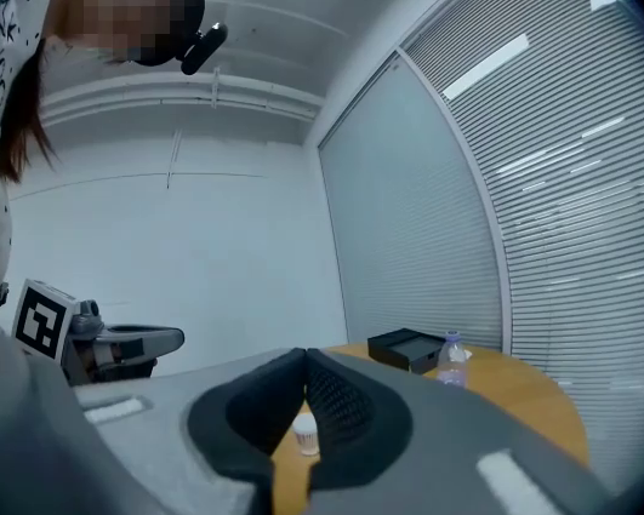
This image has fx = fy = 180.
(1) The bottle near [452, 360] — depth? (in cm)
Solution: ~32.2cm
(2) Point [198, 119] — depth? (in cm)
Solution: ~145.4cm
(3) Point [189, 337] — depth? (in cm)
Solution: ~108.2cm
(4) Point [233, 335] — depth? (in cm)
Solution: ~123.0cm
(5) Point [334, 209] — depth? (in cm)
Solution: ~154.4cm
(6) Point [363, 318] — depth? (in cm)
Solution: ~128.8cm
